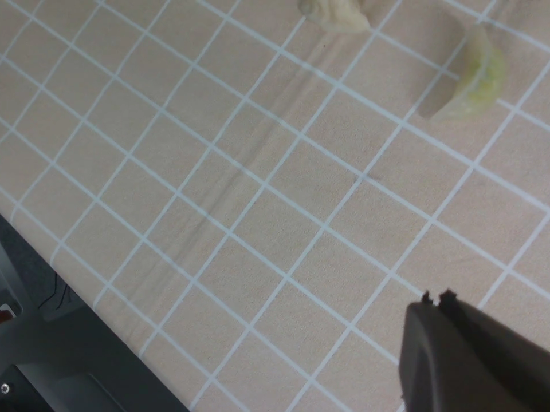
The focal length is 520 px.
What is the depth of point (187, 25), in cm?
38.5
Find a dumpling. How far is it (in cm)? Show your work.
Position in the image: (347, 22)
Opposite edges: (305, 16), (365, 16)
Size in pixels = 365 - 305 = 60 px
Real size ~ 4.0 cm
Distance = focal length * real size / size in pixels = 520 * 4.0 / 60 = 34.7 cm
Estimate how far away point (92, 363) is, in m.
0.605
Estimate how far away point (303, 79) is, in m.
0.351
